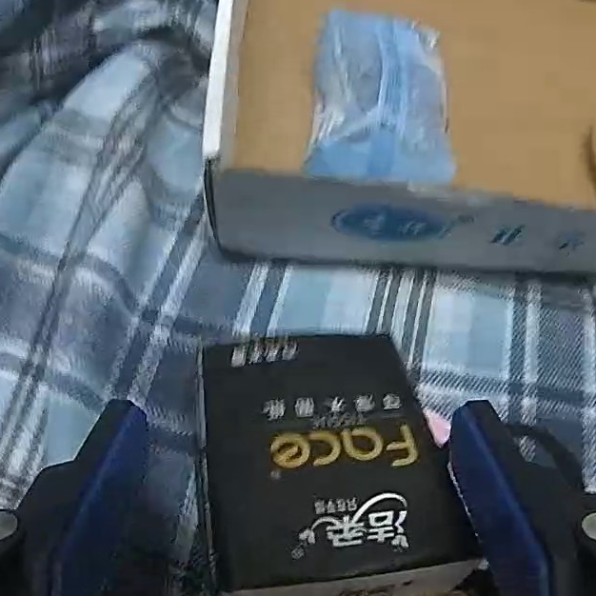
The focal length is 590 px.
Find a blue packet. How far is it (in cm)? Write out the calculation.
Pixel: (382, 89)
Opposite edges: (315, 91), (446, 105)
Size in pixels = √((446 - 315)² + (105 - 91)²) = 132 px
Actual size ≈ 4.1 cm
Depth = focal length × actual size / size in pixels = 590 × 4.1 / 132 = 18.3 cm
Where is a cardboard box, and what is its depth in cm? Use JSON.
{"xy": [328, 498], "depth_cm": 9.9}
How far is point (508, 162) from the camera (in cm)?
19.7
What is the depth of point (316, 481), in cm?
10.1
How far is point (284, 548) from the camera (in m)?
0.09
